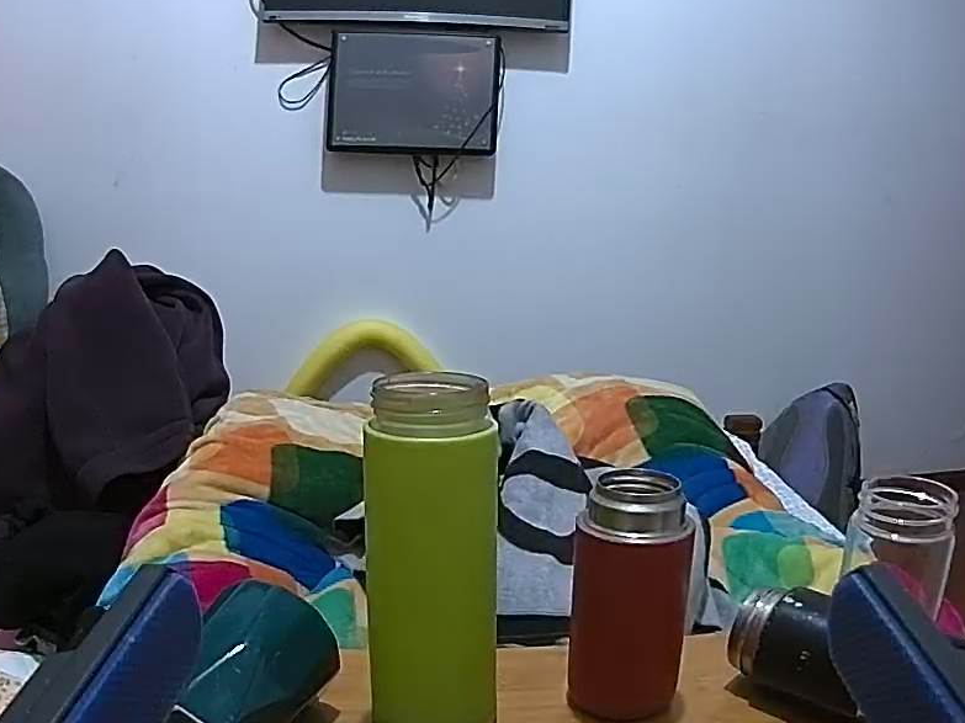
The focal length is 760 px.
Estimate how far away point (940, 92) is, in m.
1.976
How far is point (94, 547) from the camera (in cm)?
70.2
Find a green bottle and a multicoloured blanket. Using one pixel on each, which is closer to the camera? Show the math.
Green bottle: pixel (430, 435), depth ≈ 32.2 cm
Multicoloured blanket: pixel (259, 492), depth ≈ 84.2 cm
Compare the depths: 32.2 < 84.2
Closer: green bottle
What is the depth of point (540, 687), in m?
0.405
